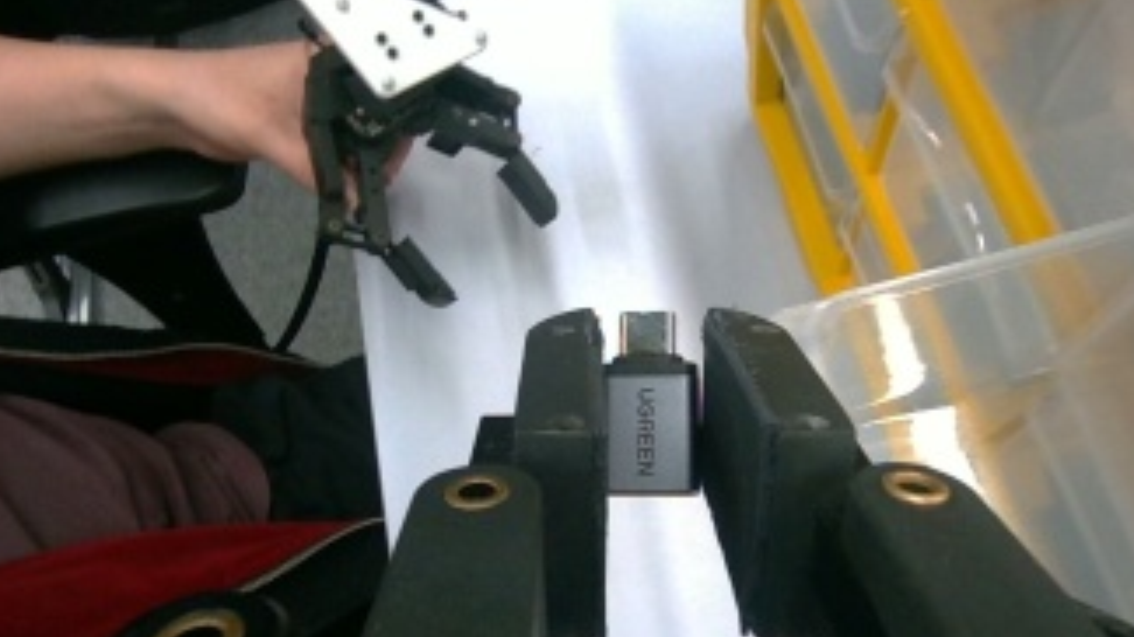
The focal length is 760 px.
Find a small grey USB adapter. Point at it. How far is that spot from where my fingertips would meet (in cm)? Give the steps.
Where the fingertips would meet: at (656, 450), depth ≈ 11.2 cm
Small grey USB adapter: at (645, 376), depth ≈ 9.6 cm
Ahead = object depth - fingertip depth = 9.6 - 11.2 = -1.6 cm
Right of the fingertips ≈ -0.3 cm
Down from the fingertips ≈ -1.1 cm
Distance = sqrt(ahead^2 + right^2 + down^2) = sqrt((-1.6)^2 + (-0.3)^2 + (-1.1)^2) = 2.0 cm
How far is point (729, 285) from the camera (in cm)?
44.7
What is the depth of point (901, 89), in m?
0.258
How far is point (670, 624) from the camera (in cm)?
39.1
